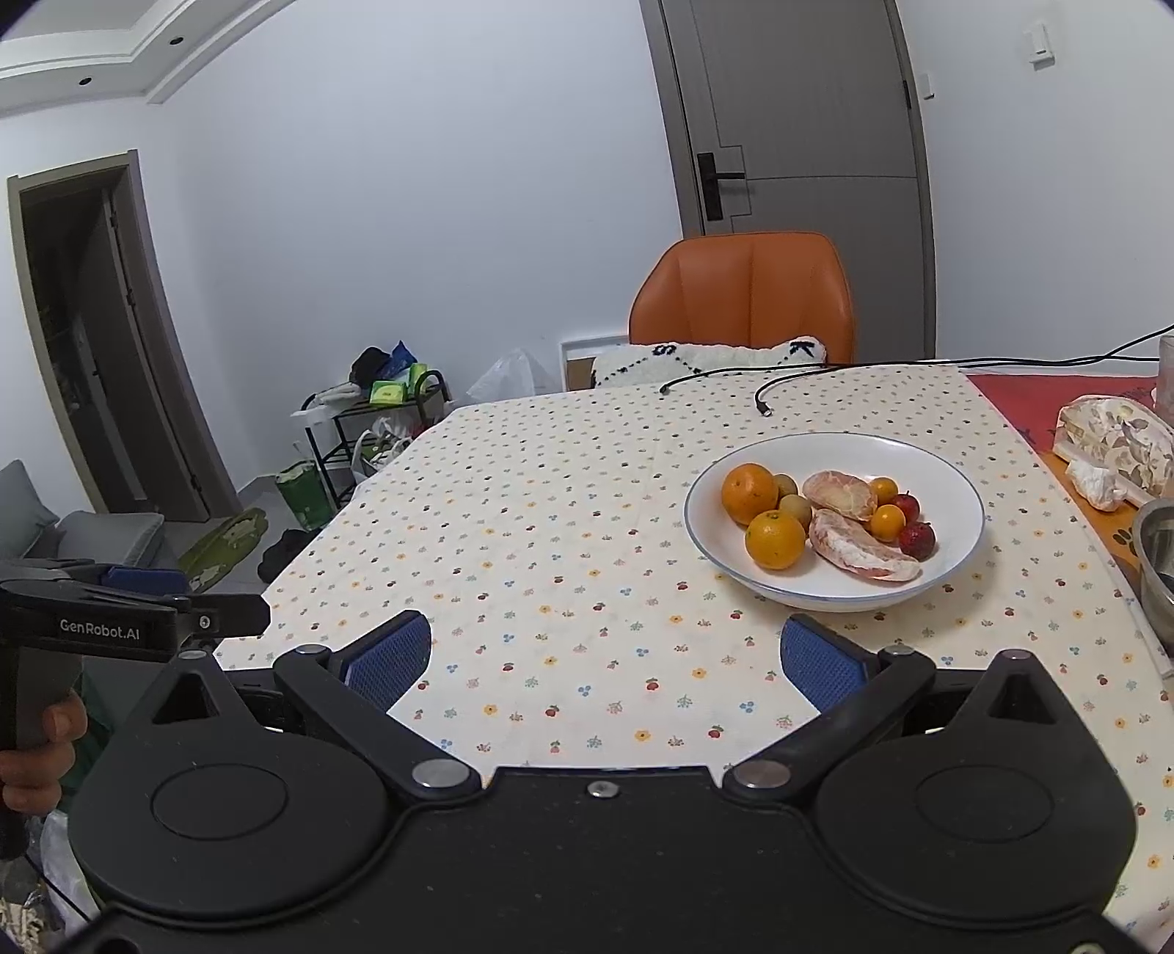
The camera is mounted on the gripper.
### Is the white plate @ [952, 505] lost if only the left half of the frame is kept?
Yes.

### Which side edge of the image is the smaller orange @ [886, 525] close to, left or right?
Right.

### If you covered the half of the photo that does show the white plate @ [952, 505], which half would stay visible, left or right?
Left.

